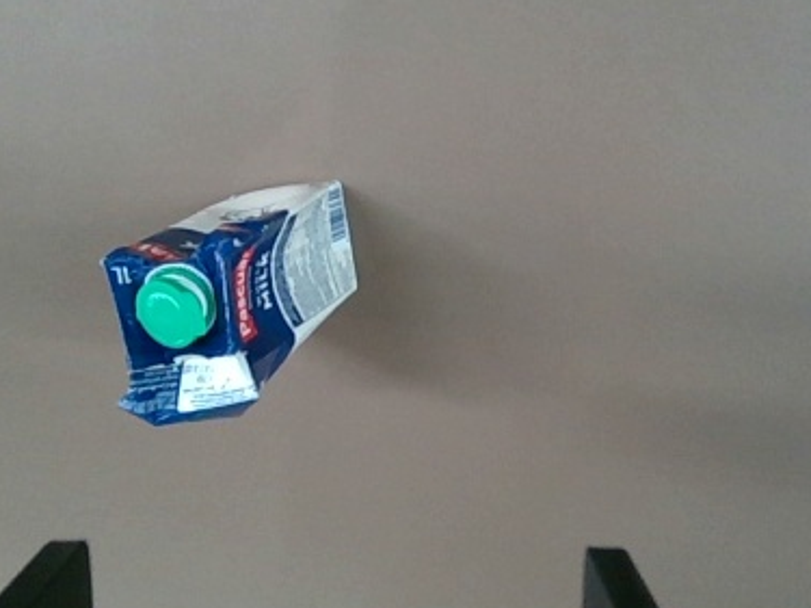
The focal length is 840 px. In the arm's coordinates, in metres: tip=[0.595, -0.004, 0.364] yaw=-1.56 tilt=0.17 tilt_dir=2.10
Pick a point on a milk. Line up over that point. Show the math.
Milk: pixel (225, 304)
Spot straight below the gripper: (466, 241)
Offset right in the image: about -0.086 m
Offset up in the image: about 0.007 m (as if seen from straight overhead; perspective puts the point's pixel below the landing spot)
Image right, in the arm's axes = (cos(yaw), sin(yaw)) = (cos(-1.56), sin(-1.56)) = (0.011, -1.000)
Image up, in the arm's axes = (-sin(yaw), cos(yaw)) = (1.000, 0.011)
Move = offset right * image right + offset up * image up = -0.086 * (0.011, -1.000) + 0.007 * (1.000, 0.011) = (0.006, 0.086) m
Goal = tip + move = (0.595, -0.004) + (0.006, 0.086) = (0.601, 0.082) m
Distance to move = sqrt(0.006^2 + 0.086^2) = 0.086 m
Already lined up (within 0.02 m)? 0.086 >= 0.02, so no
